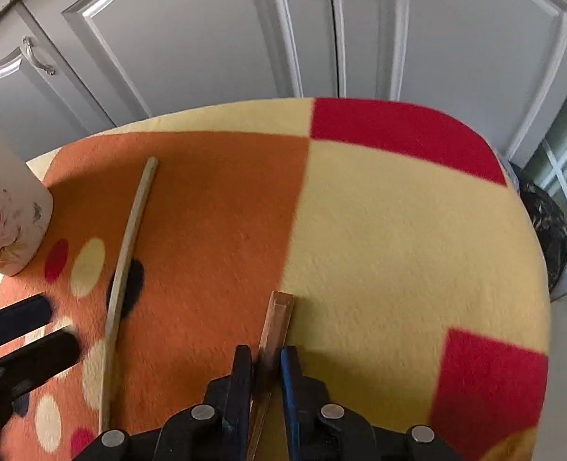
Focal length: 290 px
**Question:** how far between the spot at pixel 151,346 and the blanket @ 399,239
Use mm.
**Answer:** Just about 139 mm.

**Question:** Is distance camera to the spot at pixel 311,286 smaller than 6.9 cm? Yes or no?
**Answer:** No.

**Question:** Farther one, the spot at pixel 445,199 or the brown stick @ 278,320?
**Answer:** The spot at pixel 445,199 is deeper.

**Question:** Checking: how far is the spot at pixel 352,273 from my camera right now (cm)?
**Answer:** The camera is 13.5 cm from the spot at pixel 352,273.

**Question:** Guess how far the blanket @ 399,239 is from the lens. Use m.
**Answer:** Maybe 0.140 m.

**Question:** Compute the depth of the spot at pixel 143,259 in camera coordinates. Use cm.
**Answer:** Close to 15.6 cm.

